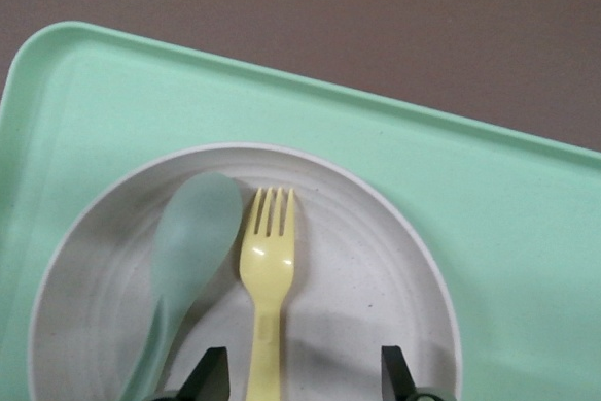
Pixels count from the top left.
From the camera's perspective, if the gripper moves sideways to knock the spoon @ x=184, y=270 aside, is the gripper side closest to the spoon @ x=184, y=270 its left or right?
left

Would turning the camera to the left make the spoon @ x=184, y=270 drift toward the edge of the frame?
no

